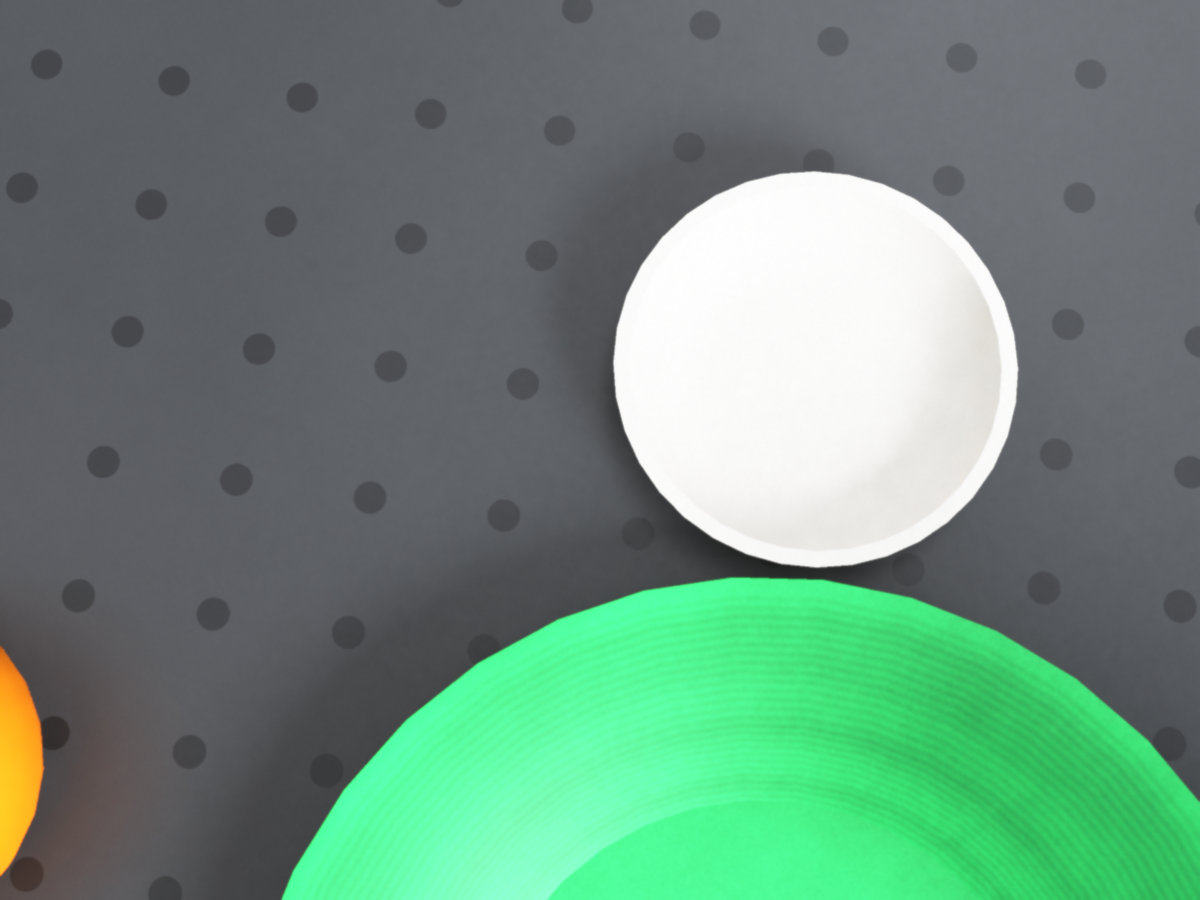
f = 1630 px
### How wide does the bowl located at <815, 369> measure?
7.8 centimetres.

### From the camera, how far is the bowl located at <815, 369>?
33.2 centimetres.

